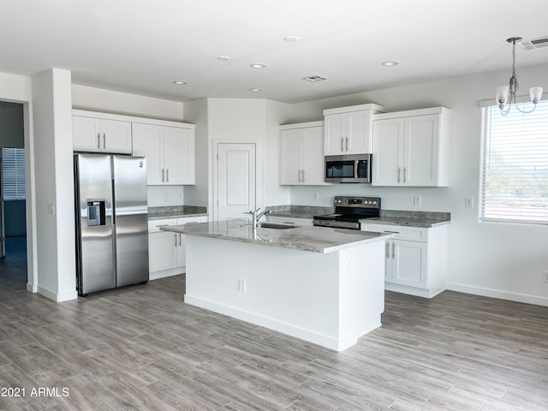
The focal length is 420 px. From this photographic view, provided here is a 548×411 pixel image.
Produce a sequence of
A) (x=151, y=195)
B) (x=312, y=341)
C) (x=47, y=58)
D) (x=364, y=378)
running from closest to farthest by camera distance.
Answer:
(x=364, y=378), (x=312, y=341), (x=47, y=58), (x=151, y=195)

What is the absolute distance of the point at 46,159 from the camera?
4.74 metres

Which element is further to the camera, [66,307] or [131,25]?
[66,307]

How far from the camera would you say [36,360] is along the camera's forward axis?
123 inches

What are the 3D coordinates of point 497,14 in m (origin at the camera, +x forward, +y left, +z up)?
(3.01, -1.59, 1.36)

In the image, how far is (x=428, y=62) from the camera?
4250mm

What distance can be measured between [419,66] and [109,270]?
13.7ft

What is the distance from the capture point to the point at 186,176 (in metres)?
6.26

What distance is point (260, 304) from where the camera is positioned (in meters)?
3.88

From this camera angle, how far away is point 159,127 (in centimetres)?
591

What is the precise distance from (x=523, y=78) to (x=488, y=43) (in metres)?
1.18

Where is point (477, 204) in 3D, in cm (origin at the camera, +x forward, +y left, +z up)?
(488, -234, 1)

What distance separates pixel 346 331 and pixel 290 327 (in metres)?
0.50

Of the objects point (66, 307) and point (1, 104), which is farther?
point (1, 104)

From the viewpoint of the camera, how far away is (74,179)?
15.7ft

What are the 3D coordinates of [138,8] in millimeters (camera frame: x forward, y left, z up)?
(2945, 944, 1367)

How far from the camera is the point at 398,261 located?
16.4 feet

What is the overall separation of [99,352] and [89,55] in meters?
2.70

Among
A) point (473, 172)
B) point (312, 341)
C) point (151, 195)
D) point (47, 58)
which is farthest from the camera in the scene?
point (151, 195)

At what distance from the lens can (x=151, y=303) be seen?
4.60 metres

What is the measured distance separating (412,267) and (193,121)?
3757 mm

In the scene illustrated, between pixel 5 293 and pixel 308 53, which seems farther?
pixel 5 293

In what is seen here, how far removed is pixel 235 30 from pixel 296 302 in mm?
2289
